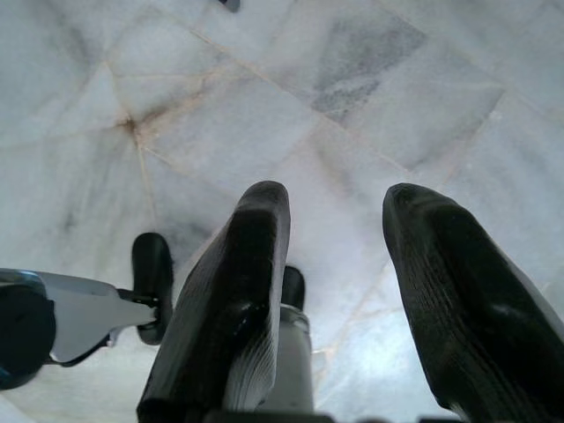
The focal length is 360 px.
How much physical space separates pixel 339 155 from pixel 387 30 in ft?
0.869

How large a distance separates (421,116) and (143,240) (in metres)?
0.563

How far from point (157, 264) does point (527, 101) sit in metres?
0.743

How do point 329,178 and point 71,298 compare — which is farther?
point 329,178

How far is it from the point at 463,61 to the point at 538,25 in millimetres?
163

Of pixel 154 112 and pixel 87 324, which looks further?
pixel 154 112

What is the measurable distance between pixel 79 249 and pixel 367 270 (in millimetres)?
533

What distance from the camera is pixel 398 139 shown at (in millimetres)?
666

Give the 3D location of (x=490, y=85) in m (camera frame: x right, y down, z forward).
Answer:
(0.397, -0.230, 0.673)

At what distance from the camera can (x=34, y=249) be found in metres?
0.668

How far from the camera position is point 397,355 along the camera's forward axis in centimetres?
62.9

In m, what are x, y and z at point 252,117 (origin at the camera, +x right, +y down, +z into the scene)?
(-0.054, -0.168, 0.677)

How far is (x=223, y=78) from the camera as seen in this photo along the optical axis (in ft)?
2.252

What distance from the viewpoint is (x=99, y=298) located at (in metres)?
0.406

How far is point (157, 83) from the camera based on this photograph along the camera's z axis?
690 mm

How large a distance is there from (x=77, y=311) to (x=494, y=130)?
723 mm

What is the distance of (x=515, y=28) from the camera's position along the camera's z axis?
0.684 metres

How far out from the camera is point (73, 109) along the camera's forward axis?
27.15 inches

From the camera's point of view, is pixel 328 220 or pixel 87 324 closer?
pixel 87 324

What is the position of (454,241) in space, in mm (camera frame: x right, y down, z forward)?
(32, 6, 65)

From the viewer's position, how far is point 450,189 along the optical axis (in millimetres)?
655
